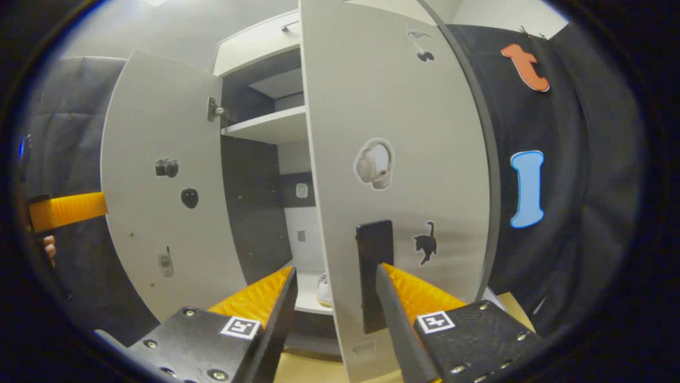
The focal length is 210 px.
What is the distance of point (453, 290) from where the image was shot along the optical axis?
0.262 m

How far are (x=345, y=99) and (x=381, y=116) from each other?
0.152 feet

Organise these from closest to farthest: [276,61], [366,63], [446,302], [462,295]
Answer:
1. [446,302]
2. [366,63]
3. [462,295]
4. [276,61]

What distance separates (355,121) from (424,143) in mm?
91

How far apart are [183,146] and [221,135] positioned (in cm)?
11.8

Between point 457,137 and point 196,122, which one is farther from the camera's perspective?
point 196,122

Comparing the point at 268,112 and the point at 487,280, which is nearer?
the point at 487,280

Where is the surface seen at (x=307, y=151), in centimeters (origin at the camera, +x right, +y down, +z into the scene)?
(-10.2, -14.4, 63.4)

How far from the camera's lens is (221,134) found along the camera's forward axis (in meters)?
0.389

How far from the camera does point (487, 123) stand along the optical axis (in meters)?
0.236

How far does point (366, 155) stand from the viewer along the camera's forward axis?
0.223 metres

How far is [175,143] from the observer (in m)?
0.263

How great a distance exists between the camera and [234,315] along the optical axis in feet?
0.245

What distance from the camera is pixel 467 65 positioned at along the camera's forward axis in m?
0.232

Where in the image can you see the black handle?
[373,248]

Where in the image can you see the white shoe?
[325, 290]

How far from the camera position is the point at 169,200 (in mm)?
253

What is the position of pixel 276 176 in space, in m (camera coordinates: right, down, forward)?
(-0.202, -0.054, 0.634)

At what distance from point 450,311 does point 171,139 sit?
0.411 meters
